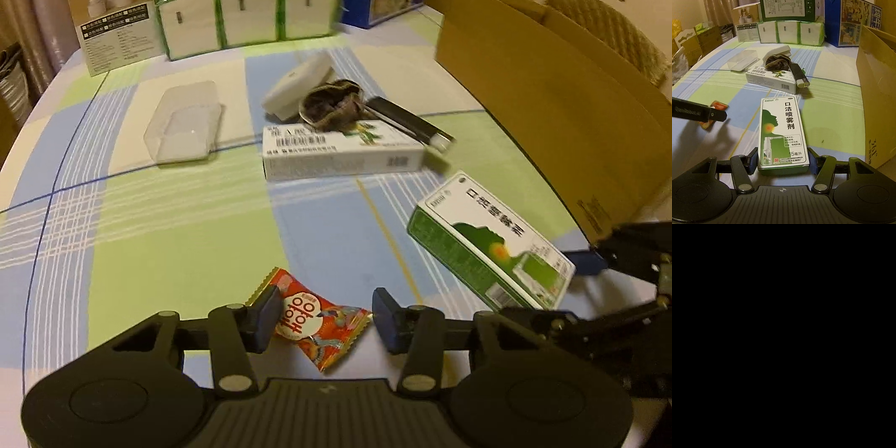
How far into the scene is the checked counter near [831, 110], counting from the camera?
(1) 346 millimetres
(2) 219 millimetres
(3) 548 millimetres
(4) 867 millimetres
(2)
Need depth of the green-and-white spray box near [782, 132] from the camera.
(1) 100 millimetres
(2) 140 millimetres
(2)
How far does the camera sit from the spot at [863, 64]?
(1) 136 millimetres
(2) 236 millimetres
(2)
